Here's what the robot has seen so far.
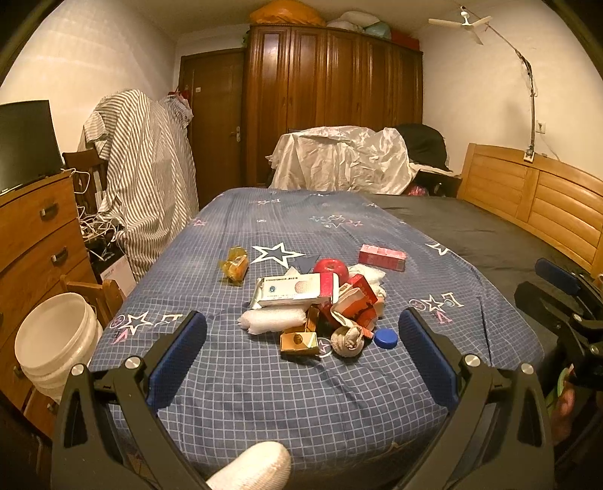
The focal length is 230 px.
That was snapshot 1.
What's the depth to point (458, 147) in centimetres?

Approximately 160.1 centimetres

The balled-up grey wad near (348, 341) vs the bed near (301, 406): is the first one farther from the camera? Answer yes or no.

Yes

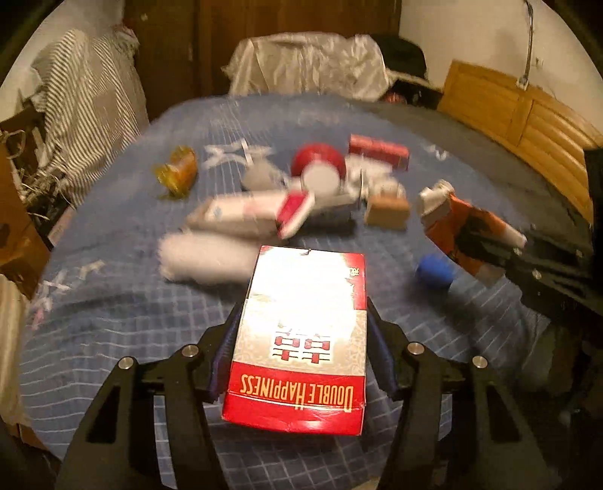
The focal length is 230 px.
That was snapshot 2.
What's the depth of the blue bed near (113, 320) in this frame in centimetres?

Approximately 14.4 centimetres

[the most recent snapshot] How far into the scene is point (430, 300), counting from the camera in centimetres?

Approximately 19.3 centimetres

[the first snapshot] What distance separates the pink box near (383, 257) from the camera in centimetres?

Approximately 58.8 centimetres

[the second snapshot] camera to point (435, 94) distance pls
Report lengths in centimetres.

Approximately 126.7 centimetres

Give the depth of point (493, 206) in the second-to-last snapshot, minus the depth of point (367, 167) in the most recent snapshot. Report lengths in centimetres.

91.4 centimetres

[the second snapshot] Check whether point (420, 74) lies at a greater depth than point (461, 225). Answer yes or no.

Yes

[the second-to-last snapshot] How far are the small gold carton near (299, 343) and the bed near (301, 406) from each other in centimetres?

Approximately 9.2 centimetres

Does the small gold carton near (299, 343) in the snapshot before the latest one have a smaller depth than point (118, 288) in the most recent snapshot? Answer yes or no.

No

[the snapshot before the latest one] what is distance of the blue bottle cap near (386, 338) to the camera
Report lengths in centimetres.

Approximately 33.6 centimetres

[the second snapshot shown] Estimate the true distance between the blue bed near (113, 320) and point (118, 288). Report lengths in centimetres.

Approximately 3.7 centimetres

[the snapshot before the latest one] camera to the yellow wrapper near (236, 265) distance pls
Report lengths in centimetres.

Approximately 47.5 centimetres

